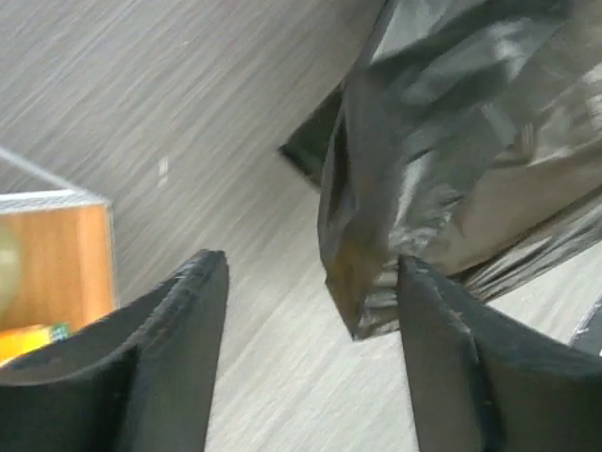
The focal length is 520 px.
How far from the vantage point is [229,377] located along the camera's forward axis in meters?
0.429

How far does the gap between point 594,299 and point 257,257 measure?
31.4cm

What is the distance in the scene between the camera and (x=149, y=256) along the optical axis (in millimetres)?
429

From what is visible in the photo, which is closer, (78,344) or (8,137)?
(78,344)

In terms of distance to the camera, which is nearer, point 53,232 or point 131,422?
point 131,422

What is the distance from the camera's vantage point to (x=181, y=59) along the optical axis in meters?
0.444

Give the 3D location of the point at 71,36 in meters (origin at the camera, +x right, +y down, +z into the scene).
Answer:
(-0.194, -0.161, 0.435)

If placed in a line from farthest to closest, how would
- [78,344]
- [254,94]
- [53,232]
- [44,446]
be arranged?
[254,94] > [53,232] > [78,344] > [44,446]

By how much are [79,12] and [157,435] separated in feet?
1.458

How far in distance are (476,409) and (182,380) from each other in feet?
0.181

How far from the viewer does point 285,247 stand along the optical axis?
1.451ft

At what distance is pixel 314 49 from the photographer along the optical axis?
0.459m

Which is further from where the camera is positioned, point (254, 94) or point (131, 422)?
point (254, 94)

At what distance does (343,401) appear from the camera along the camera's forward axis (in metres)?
0.438

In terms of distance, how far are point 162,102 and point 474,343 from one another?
1.332 ft

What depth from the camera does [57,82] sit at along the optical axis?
1.414 feet

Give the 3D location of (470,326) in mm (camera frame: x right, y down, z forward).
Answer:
(29, 17, 89)

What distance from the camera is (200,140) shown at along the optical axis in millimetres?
441

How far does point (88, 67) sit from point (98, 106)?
34 millimetres

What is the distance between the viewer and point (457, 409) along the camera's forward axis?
86 mm

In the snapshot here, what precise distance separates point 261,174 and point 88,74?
0.549ft

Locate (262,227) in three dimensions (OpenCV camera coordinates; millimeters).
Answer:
(-32, 1, 441)

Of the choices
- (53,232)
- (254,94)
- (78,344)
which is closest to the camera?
(78,344)
